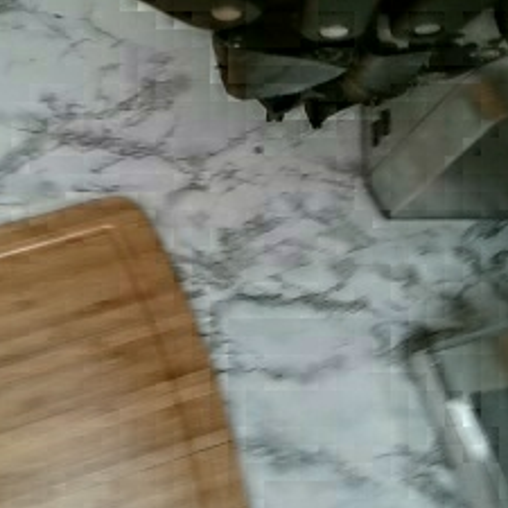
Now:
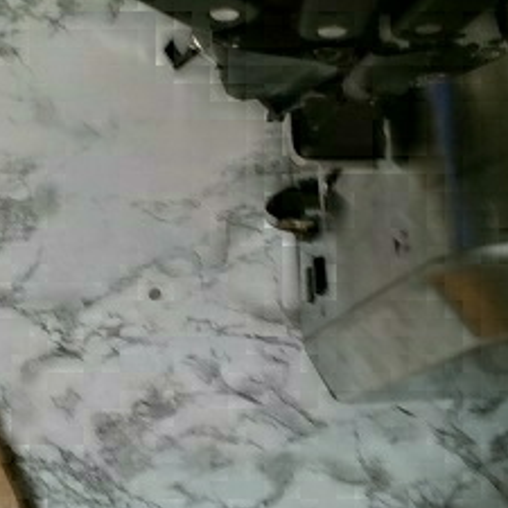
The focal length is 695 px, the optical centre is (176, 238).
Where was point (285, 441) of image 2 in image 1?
[348, 251]
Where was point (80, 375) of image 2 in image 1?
[207, 202]
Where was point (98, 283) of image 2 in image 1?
[219, 140]
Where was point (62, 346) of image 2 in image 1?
[194, 182]
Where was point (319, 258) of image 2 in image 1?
[384, 114]
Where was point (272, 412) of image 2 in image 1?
[339, 231]
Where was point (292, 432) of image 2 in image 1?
[353, 245]
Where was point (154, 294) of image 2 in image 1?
[258, 150]
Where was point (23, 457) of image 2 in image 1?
[170, 253]
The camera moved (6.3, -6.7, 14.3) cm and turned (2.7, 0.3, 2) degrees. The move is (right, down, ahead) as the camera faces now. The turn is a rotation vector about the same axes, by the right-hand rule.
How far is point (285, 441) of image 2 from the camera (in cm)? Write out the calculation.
Match in image 1: (348, 251)
Lens distortion: small
Without the rotation = (348, 251) rotated by (-2.7, -0.3, -2) degrees = (345, 278)
Disparity in y = 278 - 441 = -163 px
Pixels from centre = 278 - 238 = 40 px
Depth = (focal length * move down - pixels from centre * move ahead) / disparity = (695 * (-6.7) - 40 * 14.3) / (-163) = (-4656.5 - 572) / (-163) = -5228.5 / (-163) = 32.1 cm
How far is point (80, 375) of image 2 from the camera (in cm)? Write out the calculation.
Match in image 1: (207, 202)
Lens distortion: small
Without the rotation = (207, 202) rotated by (-2.7, -0.3, -2) degrees = (203, 234)
Disparity in y = 234 - 375 = -141 px
Pixels from centre = 234 - 238 = -4 px
Depth = (focal length * move down - pixels from centre * move ahead) / disparity = (695 * (-6.7) - (-4) * 14.3) / (-141) = (-4656.5 - (-57.2)) / (-141) = -4599.3 / (-141) = 32.6 cm
